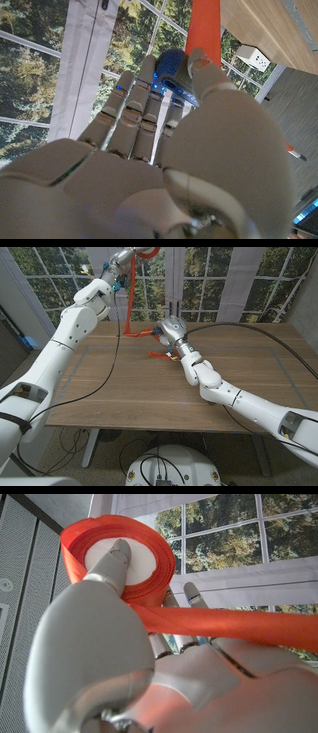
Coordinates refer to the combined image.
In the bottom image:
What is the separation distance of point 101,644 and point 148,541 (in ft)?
0.347

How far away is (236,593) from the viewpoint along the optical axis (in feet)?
1.291

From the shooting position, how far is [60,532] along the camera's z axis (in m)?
1.210

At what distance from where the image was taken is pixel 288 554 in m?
0.385

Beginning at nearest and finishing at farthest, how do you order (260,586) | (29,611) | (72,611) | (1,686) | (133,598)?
(72,611) → (133,598) → (260,586) → (1,686) → (29,611)

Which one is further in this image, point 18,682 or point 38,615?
point 38,615

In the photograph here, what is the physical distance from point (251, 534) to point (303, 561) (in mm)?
129

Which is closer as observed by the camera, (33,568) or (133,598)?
(133,598)

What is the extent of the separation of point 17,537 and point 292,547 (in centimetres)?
138.3

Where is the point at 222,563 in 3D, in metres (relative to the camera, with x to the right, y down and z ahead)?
(0.171, -0.123, 0.422)

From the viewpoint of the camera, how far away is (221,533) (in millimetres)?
445

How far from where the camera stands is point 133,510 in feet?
1.852

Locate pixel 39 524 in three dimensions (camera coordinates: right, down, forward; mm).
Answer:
(-899, -609, 1041)

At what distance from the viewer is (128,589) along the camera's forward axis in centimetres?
11.2

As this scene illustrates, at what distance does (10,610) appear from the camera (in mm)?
836

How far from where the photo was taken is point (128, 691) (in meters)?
0.049

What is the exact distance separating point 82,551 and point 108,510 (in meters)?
0.629

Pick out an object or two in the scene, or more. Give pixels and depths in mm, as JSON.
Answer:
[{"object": "red ribbon spool", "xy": [135, 577], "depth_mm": 117}]
